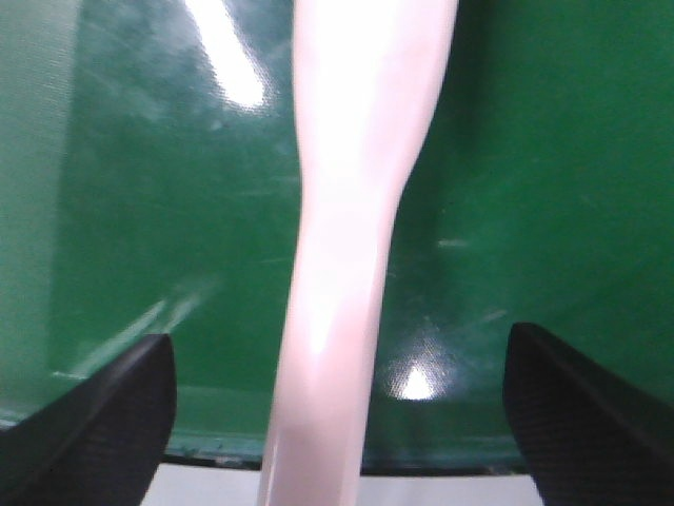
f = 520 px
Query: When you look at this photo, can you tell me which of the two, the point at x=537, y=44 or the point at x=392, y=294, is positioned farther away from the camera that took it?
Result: The point at x=392, y=294
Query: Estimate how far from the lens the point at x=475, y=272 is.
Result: 194 millimetres
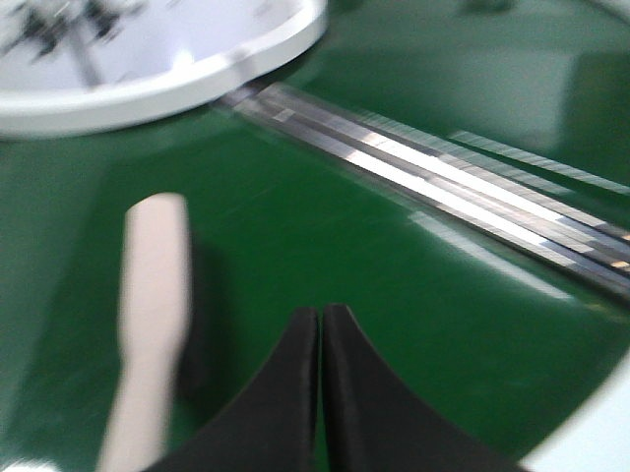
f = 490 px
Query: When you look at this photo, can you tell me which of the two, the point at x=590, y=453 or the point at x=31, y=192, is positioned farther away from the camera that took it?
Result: The point at x=31, y=192
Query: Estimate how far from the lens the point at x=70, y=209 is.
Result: 454 millimetres
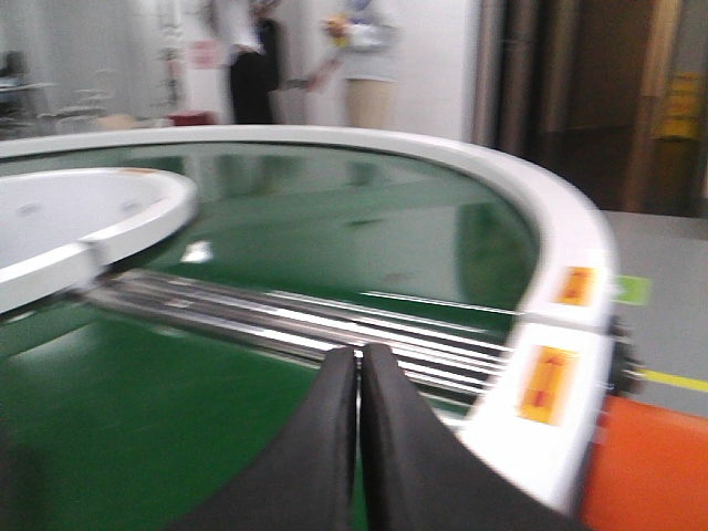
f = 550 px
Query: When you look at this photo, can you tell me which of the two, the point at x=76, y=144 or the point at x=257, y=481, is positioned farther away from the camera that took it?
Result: The point at x=76, y=144
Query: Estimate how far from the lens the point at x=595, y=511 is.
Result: 311 millimetres
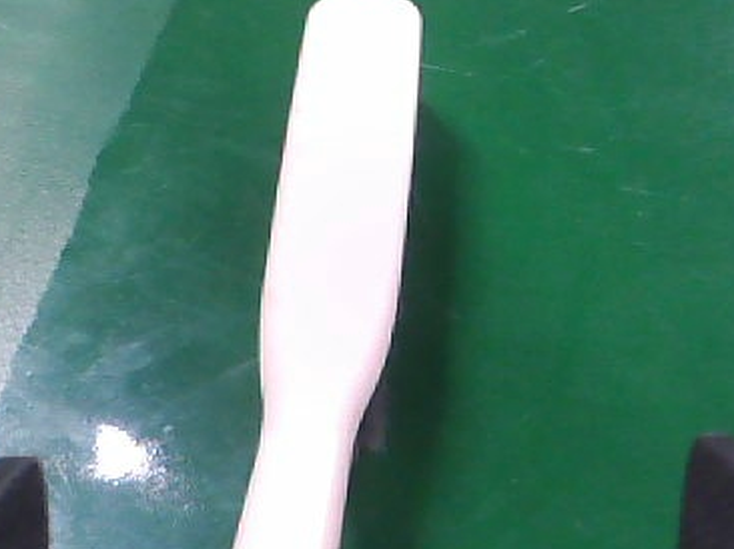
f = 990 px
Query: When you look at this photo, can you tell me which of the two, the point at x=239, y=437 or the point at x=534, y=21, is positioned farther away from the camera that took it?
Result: The point at x=534, y=21
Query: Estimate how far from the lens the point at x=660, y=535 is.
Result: 296 millimetres
